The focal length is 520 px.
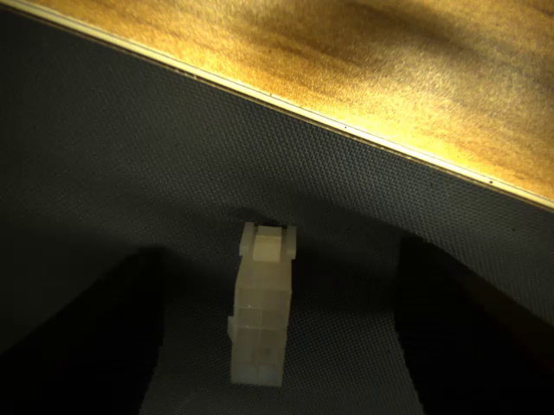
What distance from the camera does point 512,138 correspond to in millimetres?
114

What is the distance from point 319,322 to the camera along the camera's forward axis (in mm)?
131

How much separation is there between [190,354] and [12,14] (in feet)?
0.286

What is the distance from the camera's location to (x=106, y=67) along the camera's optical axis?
0.359 ft

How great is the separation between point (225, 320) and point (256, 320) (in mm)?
27

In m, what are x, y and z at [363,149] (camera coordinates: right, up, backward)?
(0.019, 0.013, -0.115)

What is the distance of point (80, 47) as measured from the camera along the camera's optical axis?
10.8 cm

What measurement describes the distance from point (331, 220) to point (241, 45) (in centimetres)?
4.3

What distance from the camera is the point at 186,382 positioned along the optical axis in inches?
5.44

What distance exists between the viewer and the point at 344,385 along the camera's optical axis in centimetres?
13.8

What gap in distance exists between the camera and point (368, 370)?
0.136 meters

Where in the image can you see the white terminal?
(262, 302)

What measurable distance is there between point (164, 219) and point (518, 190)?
80mm

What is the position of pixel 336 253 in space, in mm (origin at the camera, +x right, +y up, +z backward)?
(14, -11, -124)

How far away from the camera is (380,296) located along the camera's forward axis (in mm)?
128
